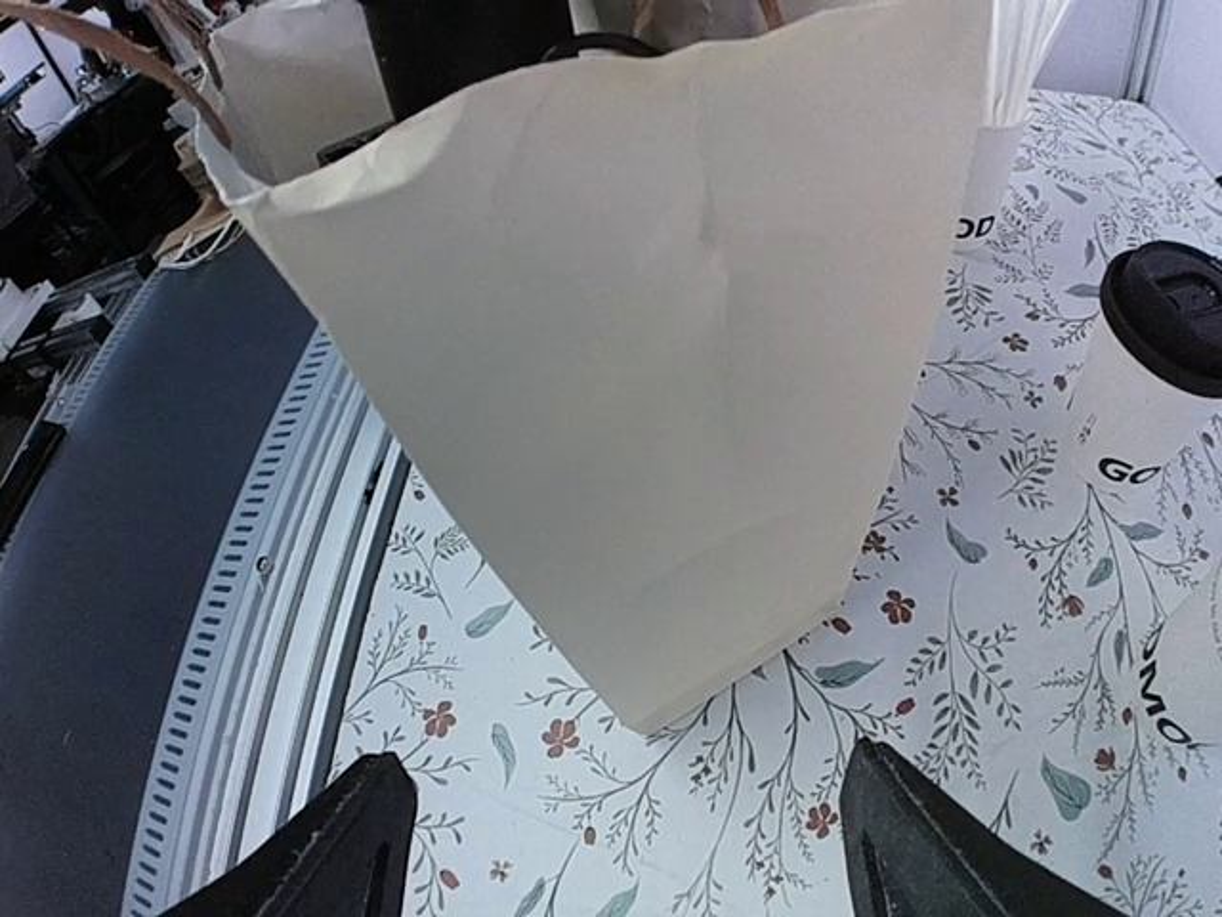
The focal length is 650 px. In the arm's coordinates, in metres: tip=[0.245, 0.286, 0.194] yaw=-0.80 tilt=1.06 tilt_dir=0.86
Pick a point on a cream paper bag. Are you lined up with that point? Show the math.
Cream paper bag: pixel (631, 295)
Going straight down, the gripper lands at: (700, 828)
Gap right in the image: about 0.010 m, after correcting for the viewing angle (in raw pixels, the point is left of the landing spot)
Gap up in the image: about 0.067 m
Image right, in the arm's axes = (cos(yaw), sin(yaw)) = (cos(-0.80), sin(-0.80)) = (0.697, -0.717)
Image up, in the arm's axes = (-sin(yaw), cos(yaw)) = (0.717, 0.697)
Move = gap right * image right + gap up * image up = 0.010 * (0.697, -0.717) + 0.067 * (0.717, 0.697) = (0.055, 0.040) m
Goal = tip + move = (0.245, 0.286) + (0.055, 0.040) = (0.300, 0.326) m
Length of the move = sqrt(0.055^2 + 0.040^2) = 0.068 m
Lined up (within 0.02 m)? 0.068 >= 0.02, so no
